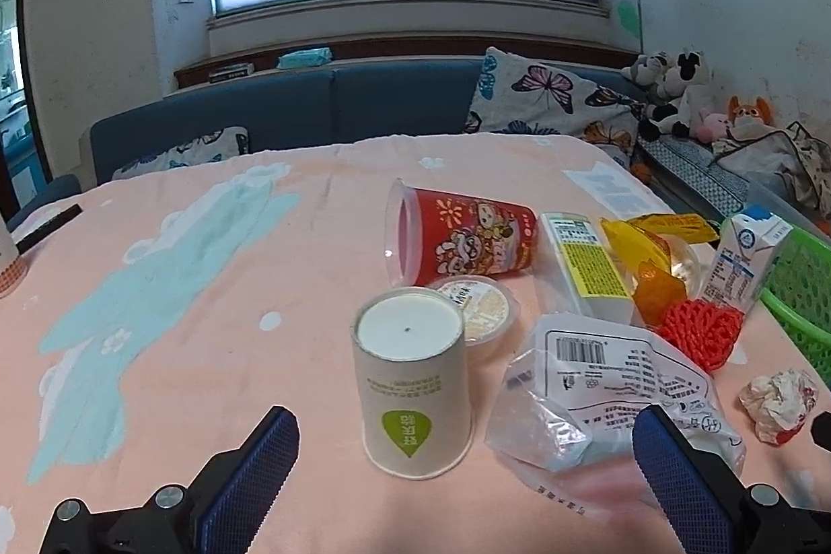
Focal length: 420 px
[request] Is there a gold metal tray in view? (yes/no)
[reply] No
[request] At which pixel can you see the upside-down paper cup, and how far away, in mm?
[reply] (x=410, y=382), 175 millimetres
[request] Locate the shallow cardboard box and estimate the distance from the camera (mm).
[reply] No shallow cardboard box in view, so I can't say.
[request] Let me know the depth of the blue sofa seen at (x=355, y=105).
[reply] Approximately 1235 millimetres
